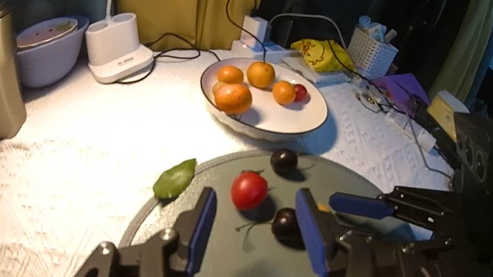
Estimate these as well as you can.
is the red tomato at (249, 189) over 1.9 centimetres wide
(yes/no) yes
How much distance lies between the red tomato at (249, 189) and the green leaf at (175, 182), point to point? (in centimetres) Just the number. 6.8
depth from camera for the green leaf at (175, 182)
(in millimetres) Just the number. 183
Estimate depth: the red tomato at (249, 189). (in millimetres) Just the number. 170
